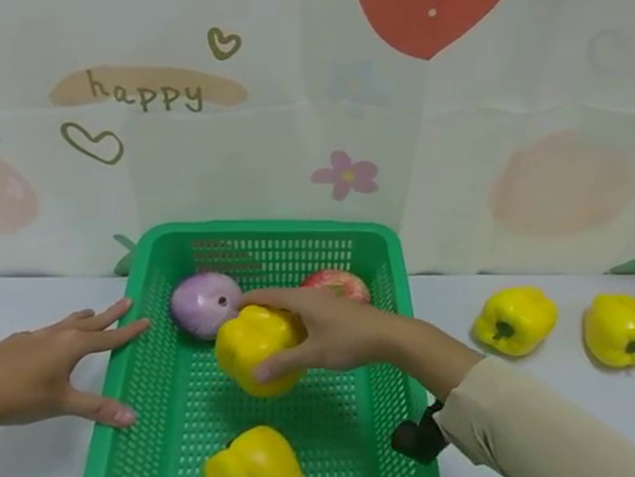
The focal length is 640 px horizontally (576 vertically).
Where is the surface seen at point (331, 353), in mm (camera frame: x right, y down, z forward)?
(11, 94, 475)

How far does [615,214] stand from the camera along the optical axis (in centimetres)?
68.7

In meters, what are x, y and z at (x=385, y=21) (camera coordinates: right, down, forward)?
(0.055, -0.192, 0.505)

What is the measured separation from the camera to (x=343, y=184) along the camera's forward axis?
673mm

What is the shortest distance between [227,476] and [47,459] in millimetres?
178

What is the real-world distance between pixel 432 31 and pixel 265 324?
29.4 centimetres

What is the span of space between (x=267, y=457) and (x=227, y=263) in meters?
0.25

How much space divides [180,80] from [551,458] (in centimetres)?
41.9

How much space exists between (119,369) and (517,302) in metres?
0.40

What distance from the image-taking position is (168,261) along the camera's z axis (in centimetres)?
68.8

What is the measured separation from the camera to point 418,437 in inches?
18.05

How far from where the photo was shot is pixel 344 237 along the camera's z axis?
0.70 metres

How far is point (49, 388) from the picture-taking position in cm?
48.9

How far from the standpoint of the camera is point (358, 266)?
2.340 ft

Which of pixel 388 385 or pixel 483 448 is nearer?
pixel 483 448

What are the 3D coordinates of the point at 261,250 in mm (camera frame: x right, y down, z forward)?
(-59, 15, 709)

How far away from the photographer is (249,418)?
0.67m

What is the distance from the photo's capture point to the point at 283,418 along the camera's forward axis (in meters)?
0.65

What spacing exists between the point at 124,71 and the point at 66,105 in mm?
71
